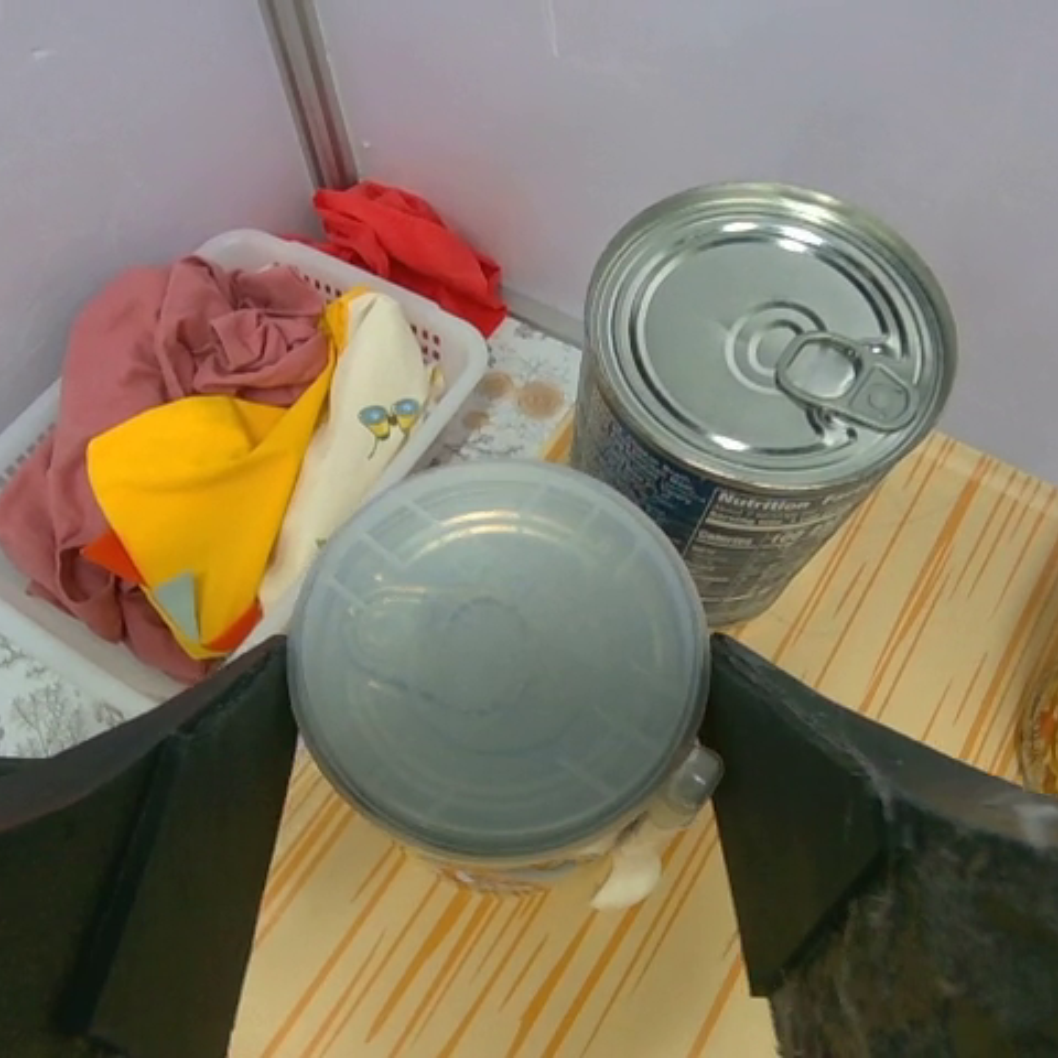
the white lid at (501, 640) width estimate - 2.5 in.
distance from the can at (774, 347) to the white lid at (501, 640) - 4.3 in.
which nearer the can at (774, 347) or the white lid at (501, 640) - The white lid.
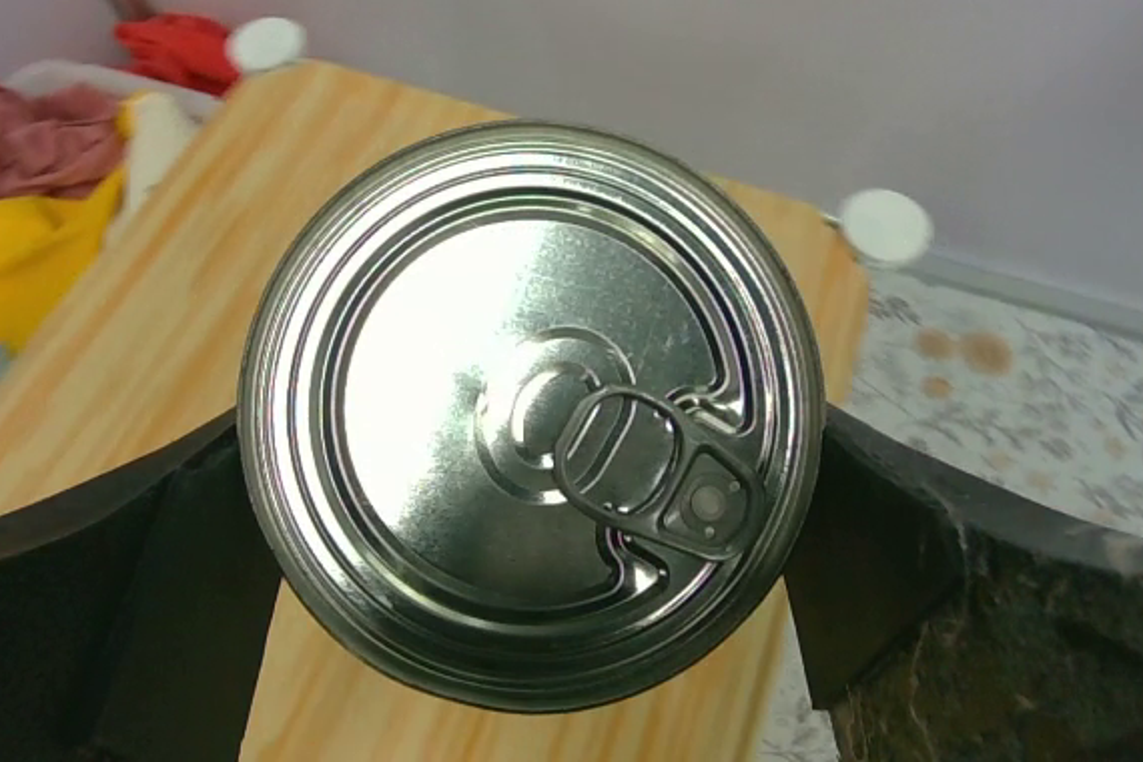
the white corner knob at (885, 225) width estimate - 1.4 in.
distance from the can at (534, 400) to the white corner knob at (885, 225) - 10.0 in.
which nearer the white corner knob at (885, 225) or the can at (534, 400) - The can.
